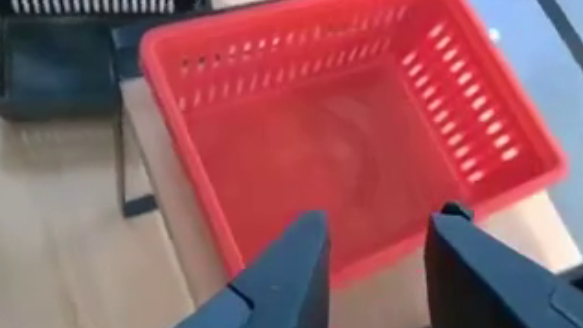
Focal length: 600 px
[request] How far does the surface at (254, 93) lie from the point of view of this shot?
[reply] around 29.0cm
[request] Any idea how far the surface at (254, 93) is from the surface at (265, 269)?
[reply] around 21.6cm
[request] Checking: how far is the surface at (177, 140) from the surface at (11, 181)?
[reply] around 22.1cm
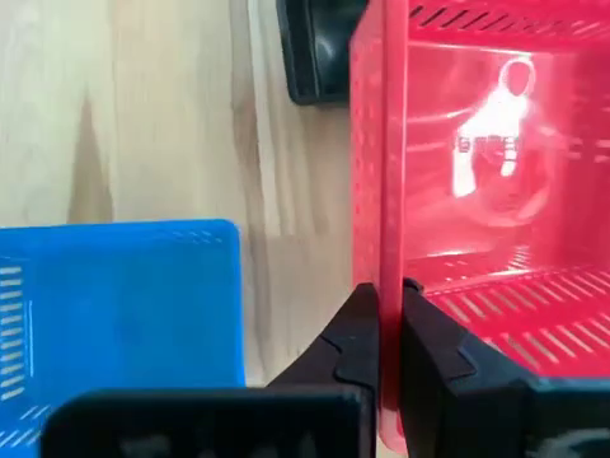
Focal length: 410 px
[request] How far does the surface at (431, 218) lie from the point of view of this shot?
[reply] around 20.1cm
[request] Any idea how far the surface at (202, 132) is from the surface at (47, 59)?
[reply] around 10.8cm
[request] Checking: how far is the surface at (431, 218) from the surface at (205, 255)?
[reply] around 13.7cm
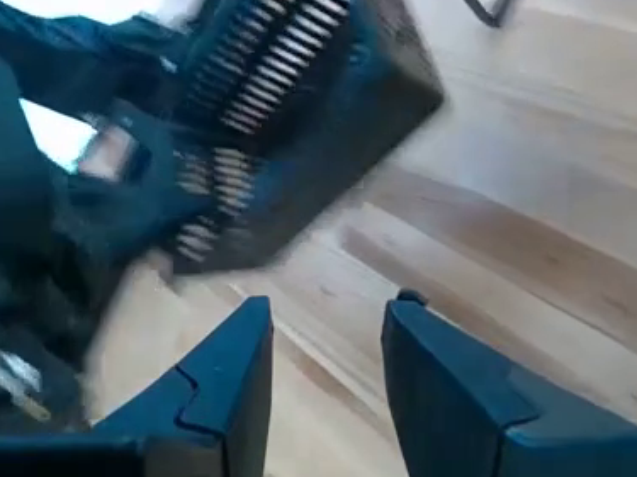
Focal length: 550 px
[request] How far does the surface at (143, 403) lie from the point of view of this shot?
[reply] around 6.3cm
[request] Any idea how far the surface at (440, 236) is from the surface at (162, 185)?
[reply] around 22.3cm
[request] Checking: how far is the surface at (143, 403) from the surface at (430, 438)?
[reply] around 4.3cm
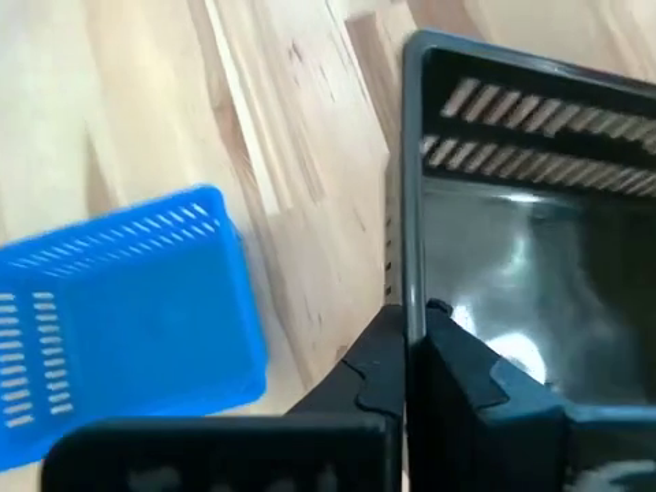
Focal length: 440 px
[request] How far does the surface at (439, 131) lie from the point of view of this shot?
[reply] around 14.3cm
[request] Any idea how far the surface at (429, 361) is from the surface at (617, 347)?
[reply] around 13.2cm
[request] Checking: how far is the surface at (439, 131) from the surface at (463, 131)?
[reply] around 0.8cm
